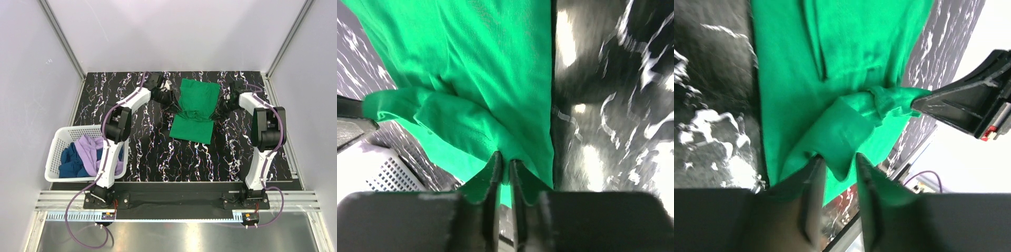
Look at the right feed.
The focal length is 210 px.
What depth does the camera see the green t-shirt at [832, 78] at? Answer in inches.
Approx. 6.8 inches.
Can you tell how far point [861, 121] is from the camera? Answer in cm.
Approx. 15.4 centimetres.
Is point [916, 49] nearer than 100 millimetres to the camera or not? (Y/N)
N.
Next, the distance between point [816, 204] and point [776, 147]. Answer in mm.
Approx. 88 millimetres.
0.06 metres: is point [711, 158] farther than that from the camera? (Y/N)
Y.
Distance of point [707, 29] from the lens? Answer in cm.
Approx. 9.8 centimetres.
